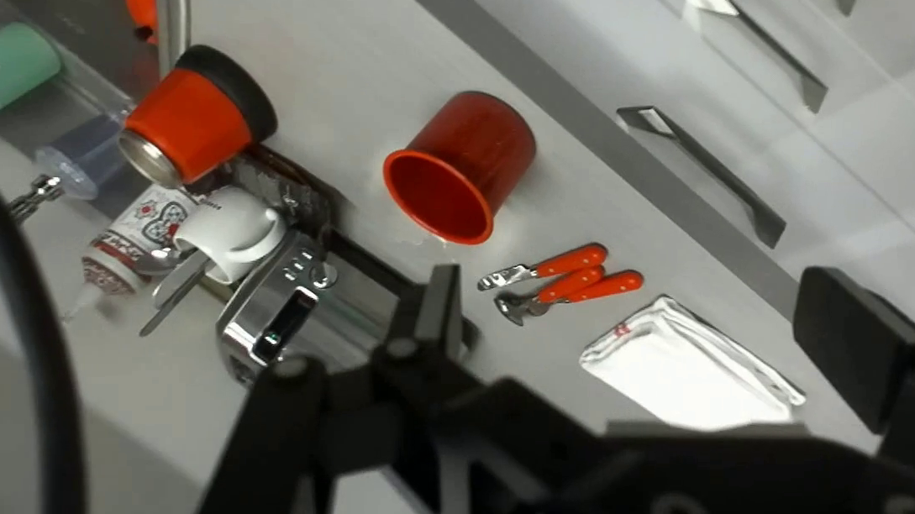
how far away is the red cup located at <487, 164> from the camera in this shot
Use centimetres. Around 42 centimetres.
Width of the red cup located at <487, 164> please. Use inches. Around 3 inches.
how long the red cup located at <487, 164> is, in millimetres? Around 112 millimetres.
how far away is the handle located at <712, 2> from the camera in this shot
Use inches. Around 20 inches.
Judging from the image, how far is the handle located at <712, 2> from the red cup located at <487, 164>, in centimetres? Around 24 centimetres.
